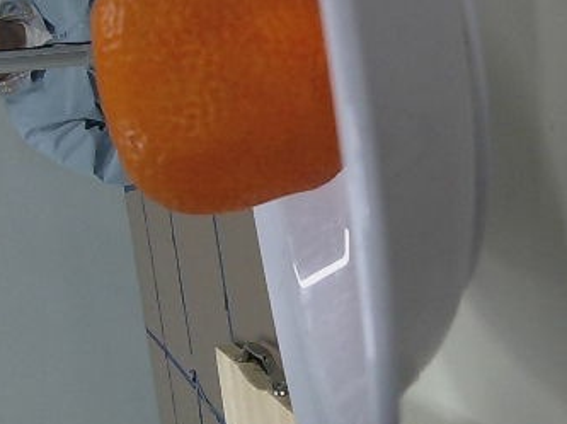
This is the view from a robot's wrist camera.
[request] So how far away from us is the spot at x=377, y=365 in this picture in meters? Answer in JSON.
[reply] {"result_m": 0.120}
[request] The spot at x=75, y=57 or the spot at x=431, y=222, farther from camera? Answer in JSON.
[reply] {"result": "spot at x=75, y=57"}
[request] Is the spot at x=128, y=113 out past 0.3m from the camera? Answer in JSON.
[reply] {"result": false}
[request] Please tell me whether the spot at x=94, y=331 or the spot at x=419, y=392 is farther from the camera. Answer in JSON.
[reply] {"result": "spot at x=94, y=331"}
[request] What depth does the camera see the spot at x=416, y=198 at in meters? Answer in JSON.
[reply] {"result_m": 0.121}
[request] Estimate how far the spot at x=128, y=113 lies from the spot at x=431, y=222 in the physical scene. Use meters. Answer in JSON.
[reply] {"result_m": 0.059}
